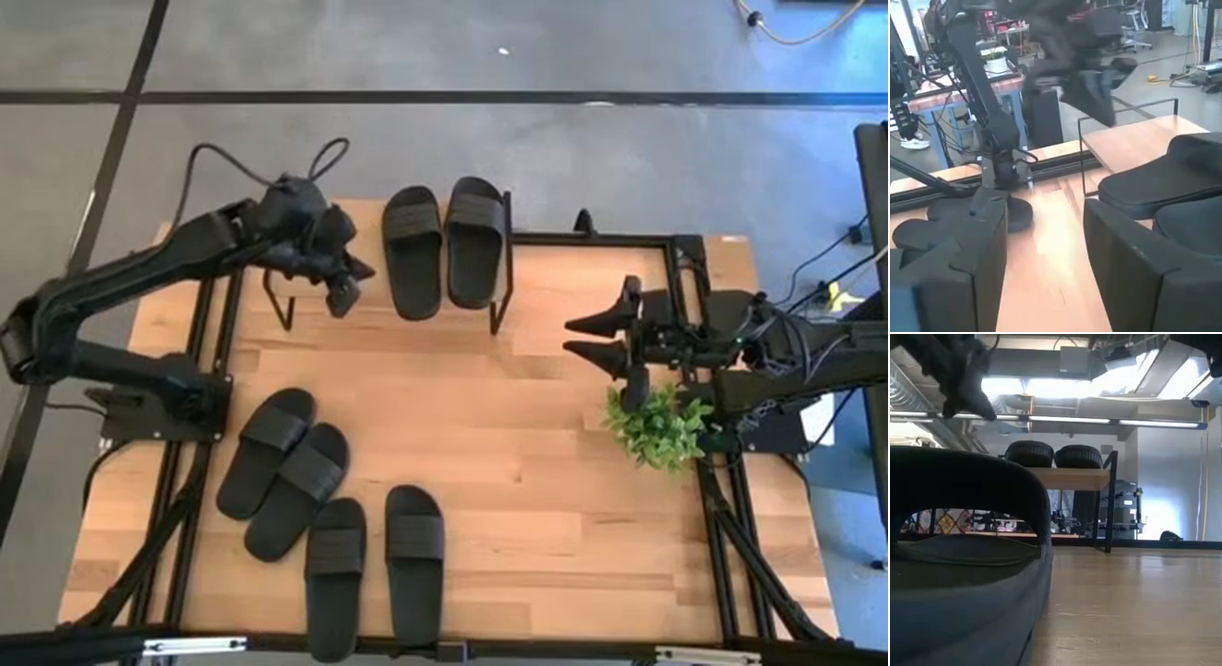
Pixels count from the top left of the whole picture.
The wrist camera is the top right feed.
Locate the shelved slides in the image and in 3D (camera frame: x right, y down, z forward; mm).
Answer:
[1206,180], at (173, 16, 367)

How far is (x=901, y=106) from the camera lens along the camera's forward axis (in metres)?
1.834

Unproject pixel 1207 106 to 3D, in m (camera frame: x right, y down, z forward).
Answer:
(1.656, -0.657, 3.496)

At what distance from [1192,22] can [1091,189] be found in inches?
200.08

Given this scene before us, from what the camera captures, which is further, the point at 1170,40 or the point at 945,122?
the point at 1170,40

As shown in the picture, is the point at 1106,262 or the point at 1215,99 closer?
the point at 1106,262

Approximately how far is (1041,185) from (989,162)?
161 mm

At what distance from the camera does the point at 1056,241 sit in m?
0.560

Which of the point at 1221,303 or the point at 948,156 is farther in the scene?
the point at 948,156

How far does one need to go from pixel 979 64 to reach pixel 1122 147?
1.179ft

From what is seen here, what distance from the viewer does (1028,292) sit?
18.21 inches

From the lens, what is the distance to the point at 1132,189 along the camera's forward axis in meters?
0.368

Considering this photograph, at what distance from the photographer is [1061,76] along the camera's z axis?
1.301 ft

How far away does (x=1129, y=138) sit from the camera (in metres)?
0.571

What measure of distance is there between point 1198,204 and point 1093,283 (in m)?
0.220

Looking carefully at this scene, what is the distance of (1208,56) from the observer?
14.270 feet

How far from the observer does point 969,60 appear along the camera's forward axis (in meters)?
0.633

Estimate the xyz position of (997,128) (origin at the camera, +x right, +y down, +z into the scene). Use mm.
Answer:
(-134, -85, 666)
